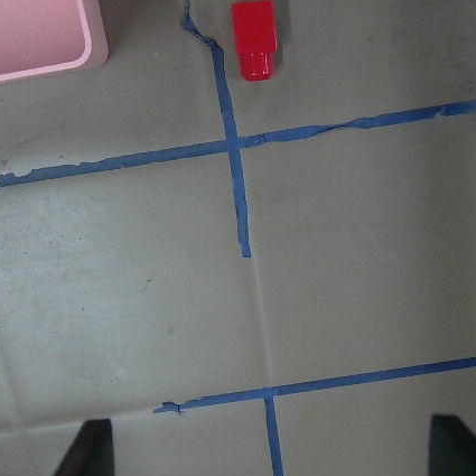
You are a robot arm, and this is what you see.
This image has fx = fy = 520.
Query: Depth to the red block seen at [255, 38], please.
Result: 40.1 cm
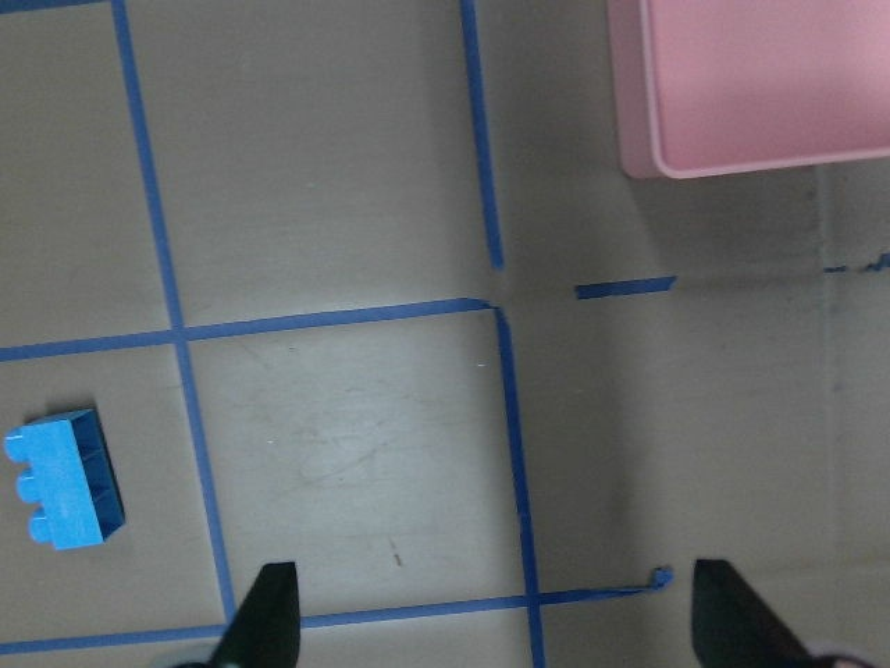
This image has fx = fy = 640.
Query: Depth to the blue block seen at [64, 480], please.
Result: 46.4 cm
